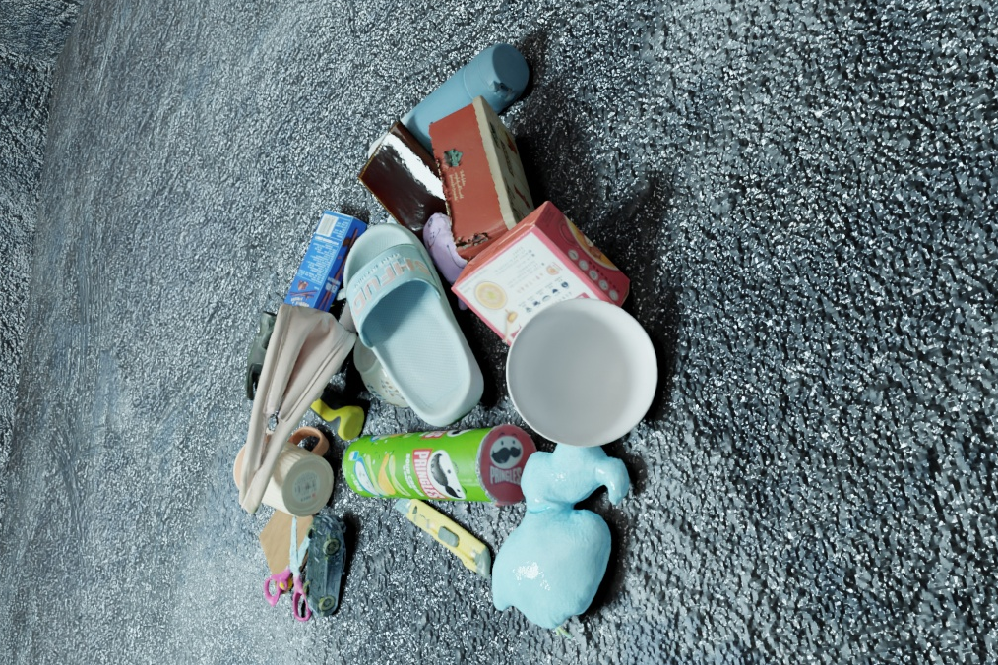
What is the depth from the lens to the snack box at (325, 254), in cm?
119.1
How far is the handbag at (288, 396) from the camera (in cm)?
101.8
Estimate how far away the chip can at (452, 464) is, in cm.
89.2
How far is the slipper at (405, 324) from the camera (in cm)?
91.8
